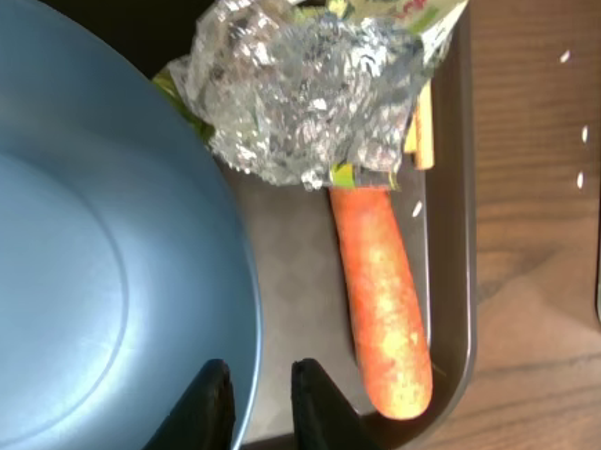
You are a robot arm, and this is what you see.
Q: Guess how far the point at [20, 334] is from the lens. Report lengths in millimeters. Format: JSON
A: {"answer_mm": 151}
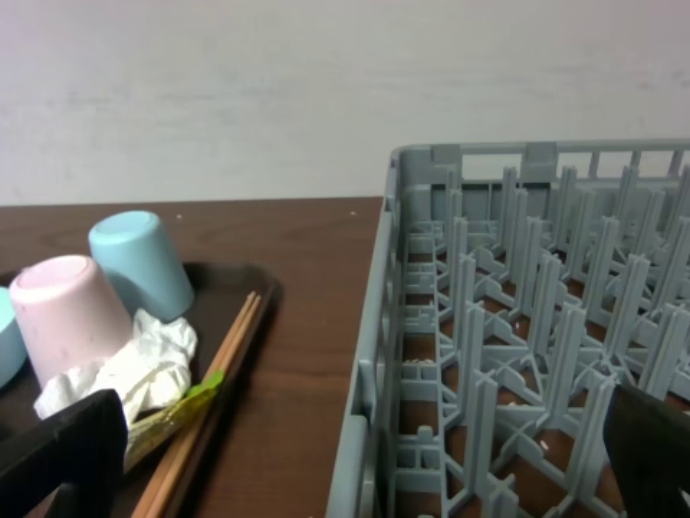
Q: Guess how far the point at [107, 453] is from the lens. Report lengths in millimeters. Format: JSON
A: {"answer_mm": 84}
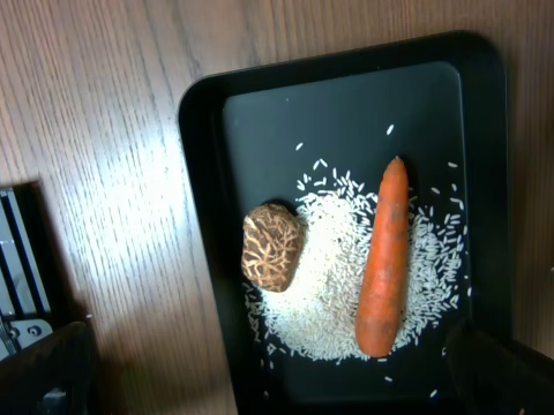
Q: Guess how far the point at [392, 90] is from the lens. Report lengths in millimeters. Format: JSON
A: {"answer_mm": 242}
